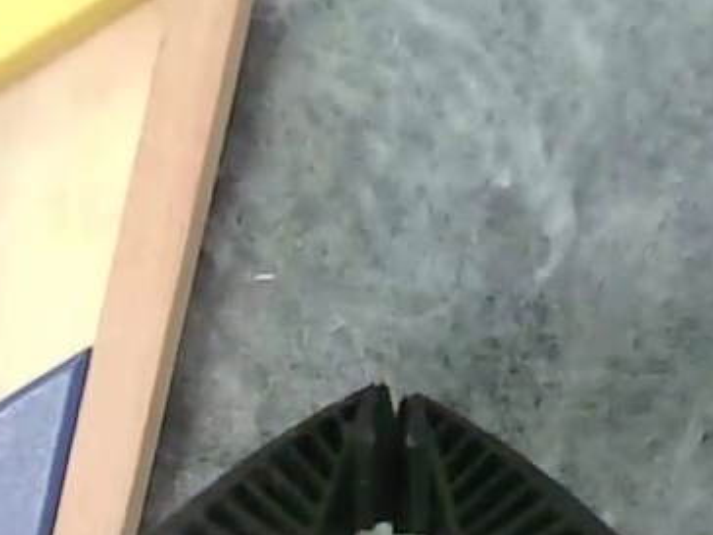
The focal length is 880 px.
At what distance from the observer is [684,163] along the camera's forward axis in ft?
0.442

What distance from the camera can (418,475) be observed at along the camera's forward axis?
0.377 ft

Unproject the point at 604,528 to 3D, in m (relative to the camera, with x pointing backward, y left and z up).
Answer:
(-0.097, -0.028, -0.029)

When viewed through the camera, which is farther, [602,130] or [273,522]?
[602,130]

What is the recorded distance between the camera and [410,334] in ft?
0.456

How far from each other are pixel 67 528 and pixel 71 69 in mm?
68

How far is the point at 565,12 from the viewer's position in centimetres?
13.5

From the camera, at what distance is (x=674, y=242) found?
135mm

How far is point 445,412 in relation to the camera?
0.396ft

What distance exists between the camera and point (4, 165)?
0.458 ft

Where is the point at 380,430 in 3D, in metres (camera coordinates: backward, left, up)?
(-0.123, -0.003, -0.023)

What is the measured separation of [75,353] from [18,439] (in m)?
0.014

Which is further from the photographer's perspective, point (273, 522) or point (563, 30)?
point (563, 30)

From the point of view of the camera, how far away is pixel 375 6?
137 millimetres

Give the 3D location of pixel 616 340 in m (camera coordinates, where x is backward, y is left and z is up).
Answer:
(-0.137, -0.041, -0.012)

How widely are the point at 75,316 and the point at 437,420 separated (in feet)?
0.190

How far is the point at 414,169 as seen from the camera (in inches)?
5.41

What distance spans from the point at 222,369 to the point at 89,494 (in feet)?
0.085

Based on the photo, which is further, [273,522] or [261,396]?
[261,396]

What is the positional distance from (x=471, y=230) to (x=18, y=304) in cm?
6.9

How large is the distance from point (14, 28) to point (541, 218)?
0.082 m
